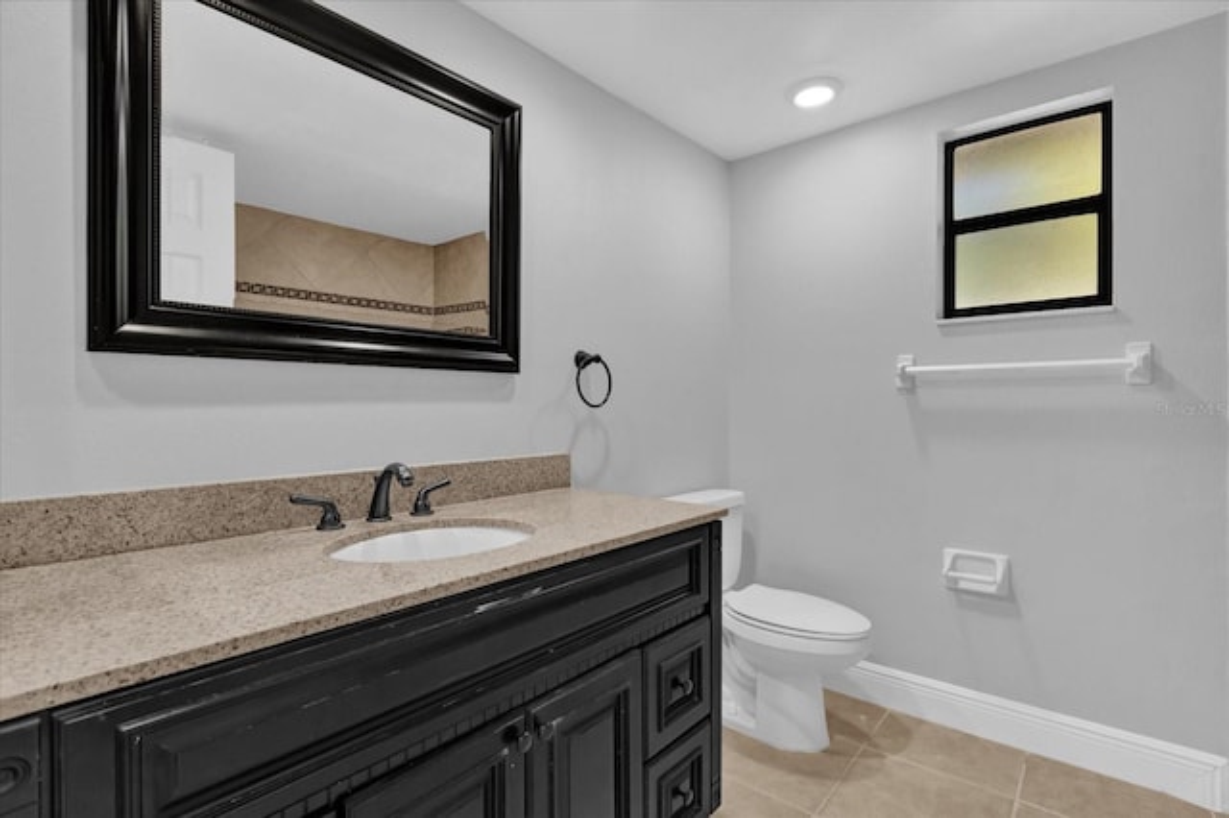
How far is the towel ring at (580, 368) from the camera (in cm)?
208.4
